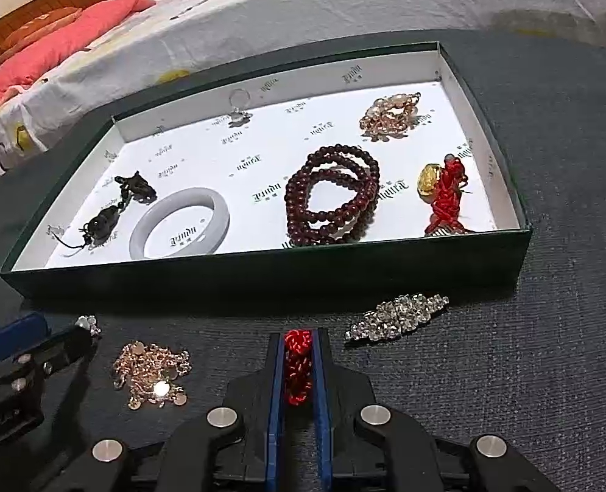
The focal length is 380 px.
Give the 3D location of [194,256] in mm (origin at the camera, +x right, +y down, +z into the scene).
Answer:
(-47, 5, 156)

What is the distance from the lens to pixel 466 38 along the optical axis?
0.38 m

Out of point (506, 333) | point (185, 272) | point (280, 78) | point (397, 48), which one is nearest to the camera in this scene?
point (506, 333)

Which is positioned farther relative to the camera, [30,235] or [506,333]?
[30,235]

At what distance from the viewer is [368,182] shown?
0.20 metres

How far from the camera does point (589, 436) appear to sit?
94mm

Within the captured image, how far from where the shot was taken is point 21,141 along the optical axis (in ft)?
2.51

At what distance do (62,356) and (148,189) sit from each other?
14.9cm

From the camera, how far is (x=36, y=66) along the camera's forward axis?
3.062 feet

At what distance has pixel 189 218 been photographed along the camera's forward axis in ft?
0.77

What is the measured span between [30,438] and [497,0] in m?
0.65

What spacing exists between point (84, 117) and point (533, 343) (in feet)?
2.48

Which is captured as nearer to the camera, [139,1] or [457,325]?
[457,325]

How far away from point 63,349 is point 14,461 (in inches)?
3.59

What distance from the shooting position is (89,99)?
2.115 feet

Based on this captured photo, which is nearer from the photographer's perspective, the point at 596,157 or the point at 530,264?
the point at 530,264

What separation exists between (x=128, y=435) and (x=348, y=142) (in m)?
0.22

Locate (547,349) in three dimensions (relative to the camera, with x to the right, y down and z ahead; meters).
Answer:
(0.098, 0.041, 0.122)

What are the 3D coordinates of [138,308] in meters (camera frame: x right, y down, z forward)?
(-0.093, 0.035, 0.195)

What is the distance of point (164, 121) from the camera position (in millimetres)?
341

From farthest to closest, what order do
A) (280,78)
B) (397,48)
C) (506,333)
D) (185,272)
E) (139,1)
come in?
(139,1), (280,78), (397,48), (185,272), (506,333)

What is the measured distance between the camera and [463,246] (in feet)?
0.43

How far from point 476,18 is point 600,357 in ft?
1.53
